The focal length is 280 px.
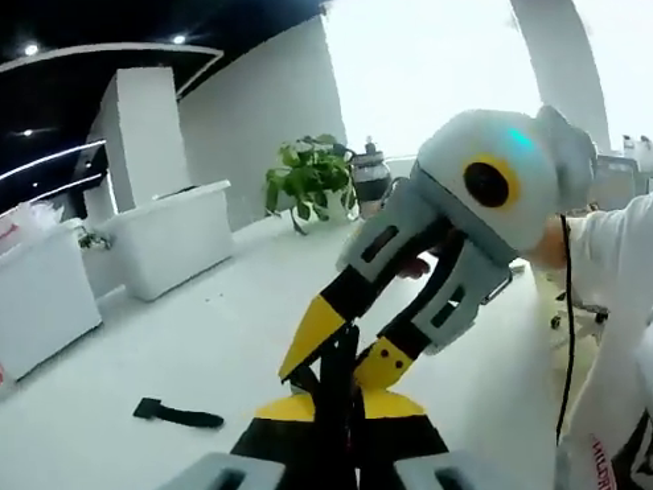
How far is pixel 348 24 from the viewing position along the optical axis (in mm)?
2065

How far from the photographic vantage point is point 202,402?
0.774 ft

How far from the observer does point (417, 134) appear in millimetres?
2177

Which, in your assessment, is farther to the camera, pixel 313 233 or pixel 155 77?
pixel 155 77

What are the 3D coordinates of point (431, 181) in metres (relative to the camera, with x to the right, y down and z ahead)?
(0.050, -0.031, 0.125)

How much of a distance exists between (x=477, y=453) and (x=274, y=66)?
10.816ft

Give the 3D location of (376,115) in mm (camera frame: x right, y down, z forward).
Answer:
(432, -1170, 2291)

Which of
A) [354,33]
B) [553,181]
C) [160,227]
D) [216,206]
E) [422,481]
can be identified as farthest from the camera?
[354,33]

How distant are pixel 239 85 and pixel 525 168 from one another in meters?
3.57

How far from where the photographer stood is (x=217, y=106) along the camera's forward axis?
3161 millimetres

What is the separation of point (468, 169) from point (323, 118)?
105.37 inches

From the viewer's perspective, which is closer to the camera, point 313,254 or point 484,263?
point 484,263

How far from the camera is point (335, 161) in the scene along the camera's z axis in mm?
826

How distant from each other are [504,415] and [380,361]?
0.13 metres

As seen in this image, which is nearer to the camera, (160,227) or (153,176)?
(160,227)

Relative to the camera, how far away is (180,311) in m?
0.48

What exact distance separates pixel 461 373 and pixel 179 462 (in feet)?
0.87

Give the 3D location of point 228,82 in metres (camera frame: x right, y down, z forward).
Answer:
(-1.277, -2.070, 2.960)

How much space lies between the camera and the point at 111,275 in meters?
0.77

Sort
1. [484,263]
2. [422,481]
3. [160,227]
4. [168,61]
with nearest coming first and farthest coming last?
[422,481]
[484,263]
[160,227]
[168,61]

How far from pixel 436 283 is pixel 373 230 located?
0.143ft

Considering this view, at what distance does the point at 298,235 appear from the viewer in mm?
849

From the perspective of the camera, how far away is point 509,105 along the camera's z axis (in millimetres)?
1672
